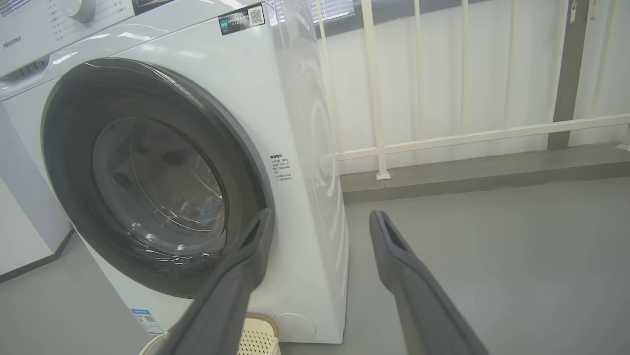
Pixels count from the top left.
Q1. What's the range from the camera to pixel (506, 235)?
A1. 33.2 inches

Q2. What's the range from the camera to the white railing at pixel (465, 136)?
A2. 46.7 inches

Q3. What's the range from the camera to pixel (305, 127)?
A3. 17.7 inches

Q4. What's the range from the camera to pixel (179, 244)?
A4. 22.0 inches

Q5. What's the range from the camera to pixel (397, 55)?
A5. 45.4 inches

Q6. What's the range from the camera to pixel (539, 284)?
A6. 25.1 inches

